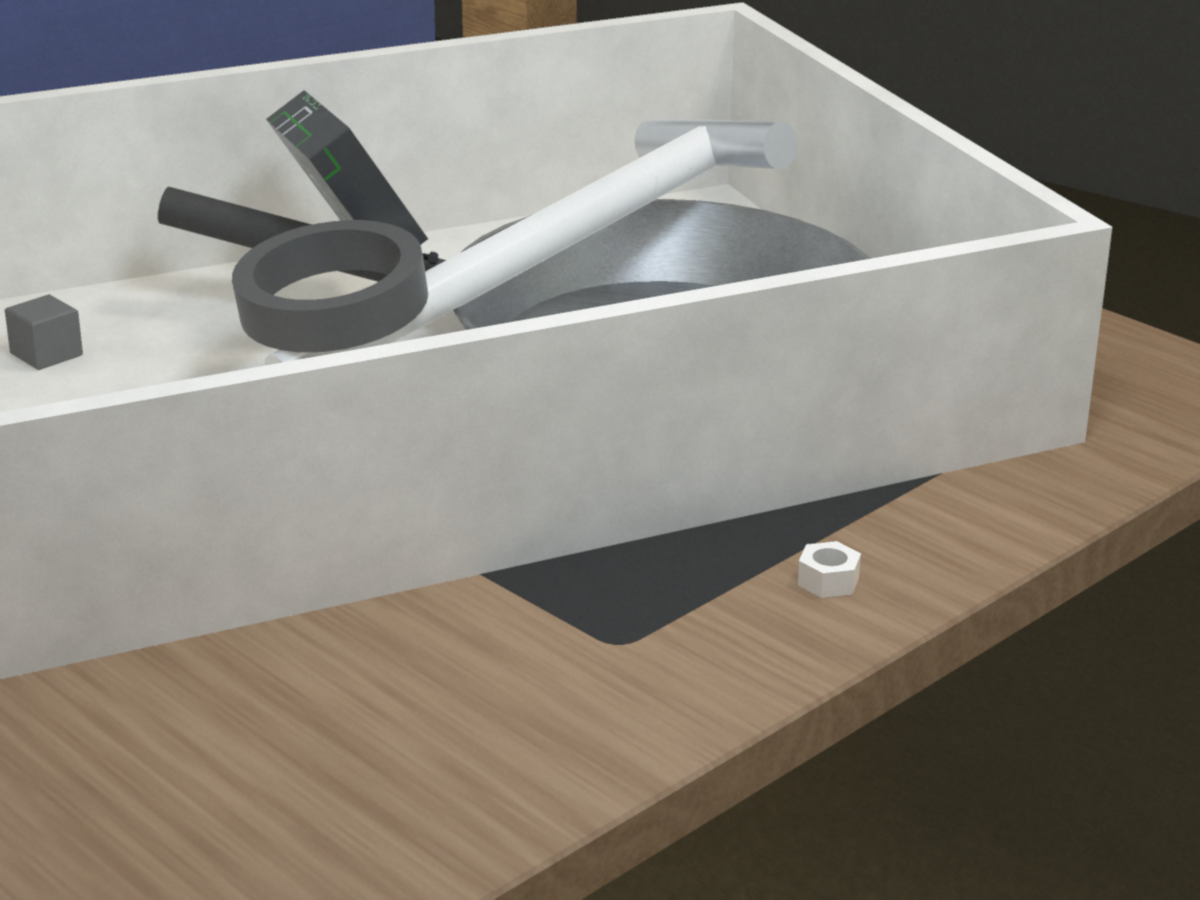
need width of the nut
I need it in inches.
around 1.1 in
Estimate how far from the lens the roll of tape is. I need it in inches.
around 43.6 in
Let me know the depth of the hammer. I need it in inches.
around 48.5 in
